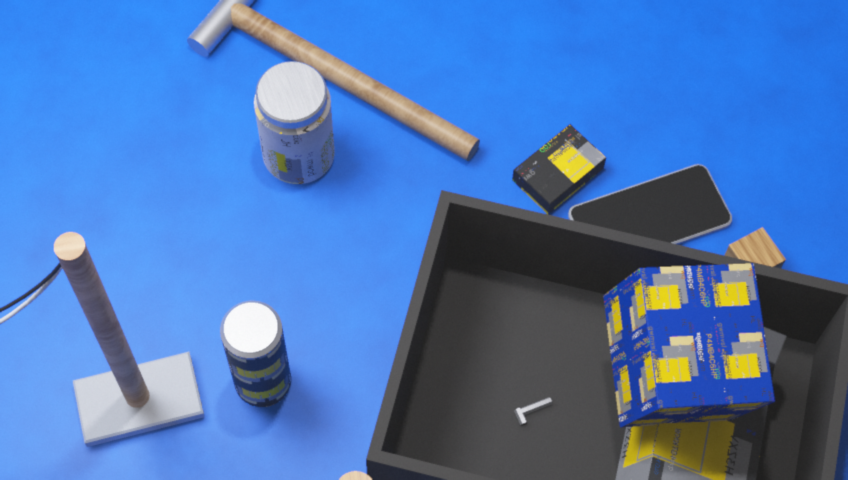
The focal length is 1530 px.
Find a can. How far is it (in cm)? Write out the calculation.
Pixel: (256, 353)
Edges: (227, 359), (285, 348)
Size in pixels = √((285 - 227)² + (359 - 348)²) = 59 px
Physical size ≈ 5.0 cm
Depth = focal length · physical size / size in pixels = 1530 · 5.0 / 59 = 129.7 cm
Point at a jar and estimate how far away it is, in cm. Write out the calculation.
Pixel: (294, 122)
Edges: (257, 125), (331, 119)
Size in pixels = √((331 - 257)² + (125 - 119)²) = 74 px
Physical size ≈ 7.0 cm
Depth = focal length · physical size / size in pixels = 1530 · 7.0 / 74 = 144.7 cm
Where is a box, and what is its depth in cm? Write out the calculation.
Pixel: (688, 345)
Edges: (678, 266), (698, 421)
Size in pixels = √((698 - 678)² + (421 - 266)²) = 156 px
Physical size ≈ 13.6 cm
Depth = focal length · physical size / size in pixels = 1530 · 13.6 / 156 = 133.4 cm
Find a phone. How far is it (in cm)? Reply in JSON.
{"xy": [661, 207], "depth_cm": 150.3}
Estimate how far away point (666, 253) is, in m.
1.360
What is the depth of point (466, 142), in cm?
151.1
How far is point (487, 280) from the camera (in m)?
1.472
